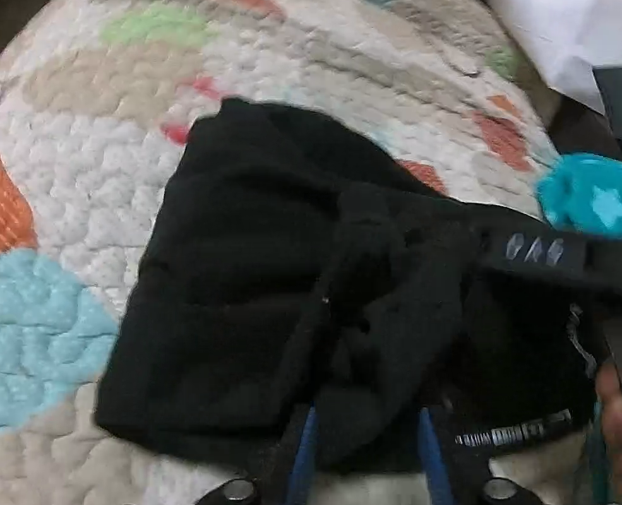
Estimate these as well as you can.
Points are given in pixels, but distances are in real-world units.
How far do you reckon the spot at (142, 419) is from the spot at (53, 243)? approximately 9.6 cm
Give the 3D distance separating the spot at (526, 467) and the spot at (293, 112). approximately 28.1 cm
The spot at (526, 467): how much farther than the spot at (518, 255)? approximately 3.5 cm
how far away is the spot at (293, 112) from the camera in this shot approximately 25.2 cm
distance from the spot at (72, 415) to the spot at (518, 255)? approximately 20.2 cm
How far does the camera sit from the spot at (53, 243)? approximately 15.9 cm
What's the camera's distance to the spot at (72, 415)? approximately 12.5 cm
